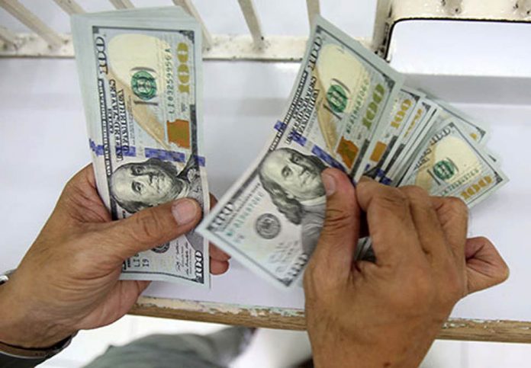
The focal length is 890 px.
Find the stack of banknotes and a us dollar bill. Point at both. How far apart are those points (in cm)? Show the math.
Stack of banknotes: pixel (353, 143), depth ≈ 50.9 cm
Us dollar bill: pixel (147, 124), depth ≈ 51.5 cm
Gap across the image ≈ 11.9 cm
Depth gap = 51.5 − 50.9 = 0.6 cm
Straight-line distance = √(gap across the image² + depth gap²) = √(11.9² + 0.6²) = 11.9 cm
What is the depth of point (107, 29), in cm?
48.6
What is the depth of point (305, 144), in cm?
51.9
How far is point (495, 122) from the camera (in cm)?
56.0
